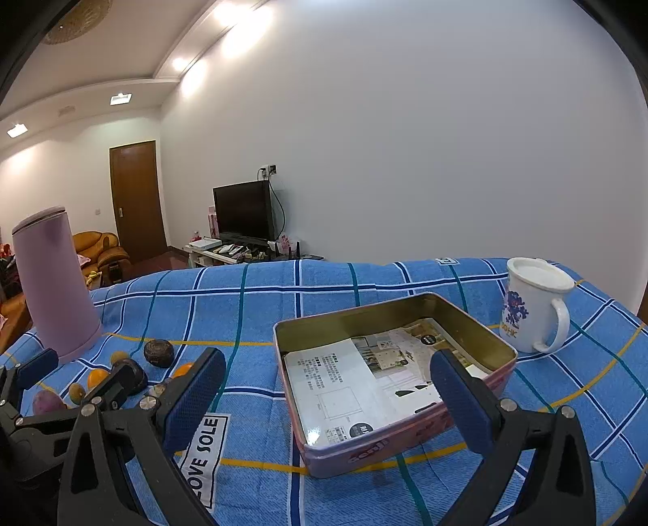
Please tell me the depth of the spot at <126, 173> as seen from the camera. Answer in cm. 287 centimetres.
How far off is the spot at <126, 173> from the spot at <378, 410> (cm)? 471 centimetres.
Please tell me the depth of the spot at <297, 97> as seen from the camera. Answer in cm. 137 centimetres.
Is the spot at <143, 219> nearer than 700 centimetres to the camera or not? Yes.
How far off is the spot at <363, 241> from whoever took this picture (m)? 1.46 metres.
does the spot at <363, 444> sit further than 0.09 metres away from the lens Yes.
